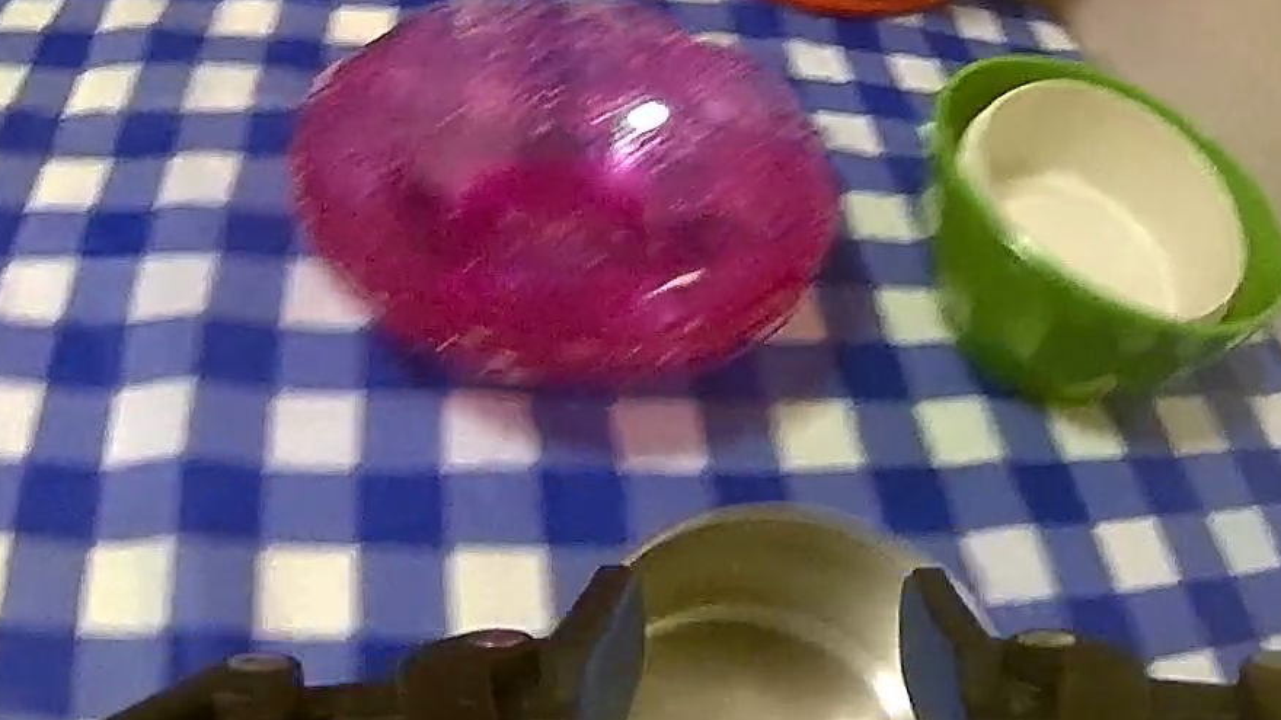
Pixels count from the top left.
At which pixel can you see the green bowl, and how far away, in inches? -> (1041, 325), 14.1 in
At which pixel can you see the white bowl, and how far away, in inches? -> (1108, 198), 17.7 in
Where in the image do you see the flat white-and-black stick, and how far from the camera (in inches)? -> not in the image
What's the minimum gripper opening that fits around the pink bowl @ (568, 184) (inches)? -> 7.2
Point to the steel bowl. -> (789, 716)
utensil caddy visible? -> no
